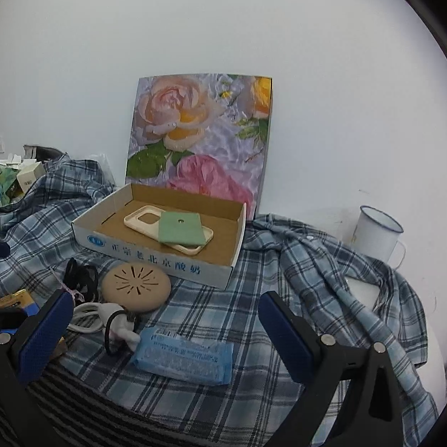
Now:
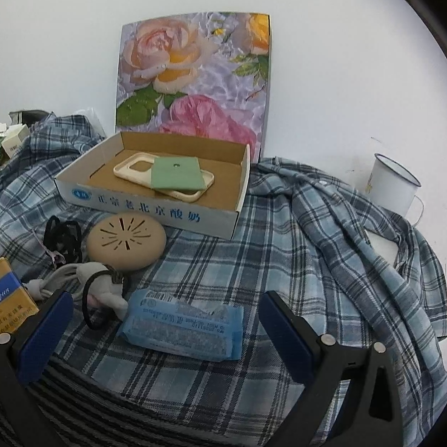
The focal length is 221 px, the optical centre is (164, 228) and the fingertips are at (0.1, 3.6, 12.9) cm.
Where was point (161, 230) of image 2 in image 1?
[167, 279]
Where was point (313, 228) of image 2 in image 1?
[297, 279]
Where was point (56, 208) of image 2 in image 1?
[71, 250]
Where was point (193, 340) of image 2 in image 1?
[193, 367]
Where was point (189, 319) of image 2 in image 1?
[190, 351]
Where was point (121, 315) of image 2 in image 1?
[133, 346]
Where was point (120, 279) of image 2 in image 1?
[132, 318]
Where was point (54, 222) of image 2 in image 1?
[72, 264]
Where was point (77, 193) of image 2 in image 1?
[92, 240]
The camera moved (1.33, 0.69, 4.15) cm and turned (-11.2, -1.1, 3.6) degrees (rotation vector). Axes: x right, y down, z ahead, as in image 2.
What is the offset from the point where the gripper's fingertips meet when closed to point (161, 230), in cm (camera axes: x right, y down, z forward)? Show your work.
Same point in image 1: (167, 279)
Lens distortion: small
With the camera's turn undone = (167, 279) rotated by (11.2, 1.1, -3.6) degrees = (173, 235)
Parallax in x = 173 − 161 = 12 px
Pixels from centre = 173 − 164 = 9 px
Depth = (focal length × move right − pixels from centre × move ahead) ÷ parallax = (221 × 1.33 − 9 × 4.15) ÷ 12 = (293.93 − 37.35) ÷ 12 = 256.58 ÷ 12 = 21.4 cm
Right of the camera = (x − centre x) × depth ÷ focal length = (161 − 164) × 21.4 ÷ 221 = -0.3 cm
Down from the camera = (y − centre y) × depth ÷ focal length = (230 − 228) × 21.4 ÷ 221 = 0.2 cm
Offset = (right, down, depth) − fingertips = (-0.3, 0.2, 21.4) − (0.1, 3.6, 12.9) = (-0.4, -3.4, 8.5) cm
Would the fingertips close on that exact spot? no
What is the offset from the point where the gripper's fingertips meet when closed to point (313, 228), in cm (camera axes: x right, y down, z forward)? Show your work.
Same point in image 1: (297, 279)
Lens distortion: too large to triangulate
Estimated depth ≈ 21.0 cm
Right of the camera ≈ 17.0 cm
Down from the camera ≈ 0.0 cm
Offset = (right, down, depth) − fingertips = (17.0, 0.0, 21.0) − (0.1, 3.6, 12.9) = (16.9, -3.6, 8.1) cm
Would the fingertips close on that exact spot? no
